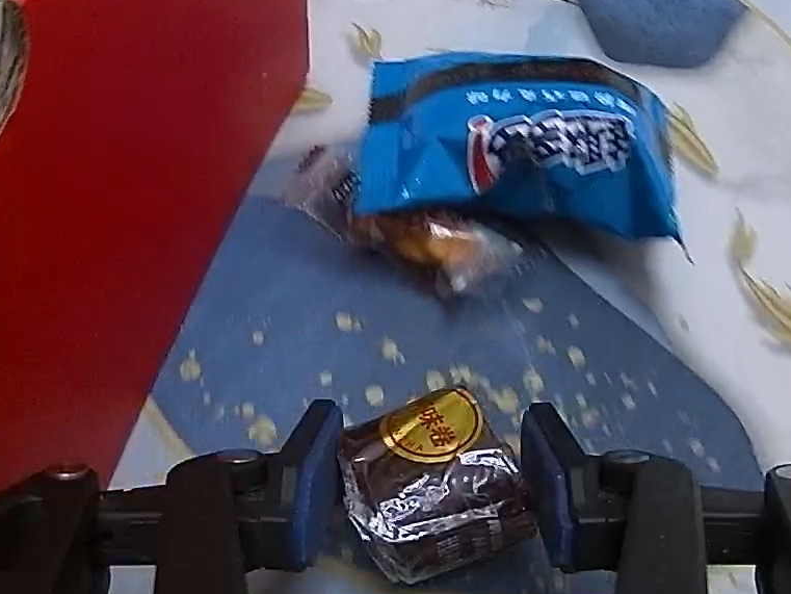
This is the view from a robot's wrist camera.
### I'm wondering whether the brown candy is less wide than 50 mm.
Yes

### Where along the depth axis is the brown candy, counting from the camera?
137 mm

